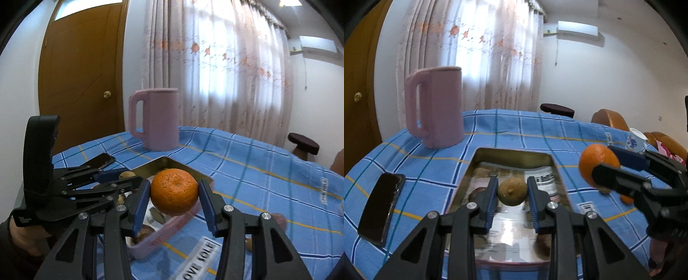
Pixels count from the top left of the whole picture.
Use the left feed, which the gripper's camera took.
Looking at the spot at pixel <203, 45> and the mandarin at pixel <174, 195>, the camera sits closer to the mandarin at pixel <174, 195>.
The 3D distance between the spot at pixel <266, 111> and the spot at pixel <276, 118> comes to 303 mm.
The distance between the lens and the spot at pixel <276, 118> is 1531 mm.
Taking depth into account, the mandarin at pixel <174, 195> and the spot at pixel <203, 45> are 1277 mm apart.
